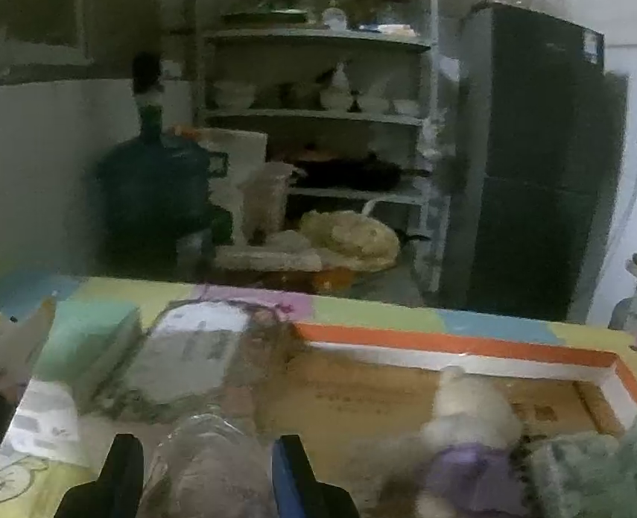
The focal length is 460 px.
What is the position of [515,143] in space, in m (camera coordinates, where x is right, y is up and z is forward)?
(0.835, 0.491, 1.746)

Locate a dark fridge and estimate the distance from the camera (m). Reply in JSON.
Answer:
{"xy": [534, 154], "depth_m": 1.762}

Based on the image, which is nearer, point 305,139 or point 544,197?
point 544,197

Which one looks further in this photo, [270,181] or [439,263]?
[439,263]

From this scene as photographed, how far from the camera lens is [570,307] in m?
2.08

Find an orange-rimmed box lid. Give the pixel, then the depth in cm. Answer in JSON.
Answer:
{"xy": [459, 343], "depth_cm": 34.4}

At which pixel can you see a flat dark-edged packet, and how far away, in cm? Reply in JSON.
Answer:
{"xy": [199, 362], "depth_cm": 23.9}

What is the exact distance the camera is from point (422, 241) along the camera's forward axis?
2.22 meters

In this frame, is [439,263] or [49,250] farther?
[439,263]

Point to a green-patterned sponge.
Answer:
(607,489)

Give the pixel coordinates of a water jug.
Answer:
(156, 191)

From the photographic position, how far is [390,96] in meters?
1.96

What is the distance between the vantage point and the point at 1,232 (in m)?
0.63

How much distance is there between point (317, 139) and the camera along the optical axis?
217.5cm

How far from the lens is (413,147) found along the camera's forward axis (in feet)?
7.14

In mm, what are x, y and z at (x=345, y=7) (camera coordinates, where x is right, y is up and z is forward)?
(197, 1242, 2038)

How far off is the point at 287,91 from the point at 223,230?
3.169ft

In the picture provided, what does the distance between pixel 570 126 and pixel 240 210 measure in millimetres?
1452

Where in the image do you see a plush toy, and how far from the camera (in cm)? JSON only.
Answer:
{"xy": [466, 437], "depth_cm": 19.8}

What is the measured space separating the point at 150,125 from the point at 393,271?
0.78 meters

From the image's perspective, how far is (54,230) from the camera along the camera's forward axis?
0.81 meters

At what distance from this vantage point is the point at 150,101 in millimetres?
964

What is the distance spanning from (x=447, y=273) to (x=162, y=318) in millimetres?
2116
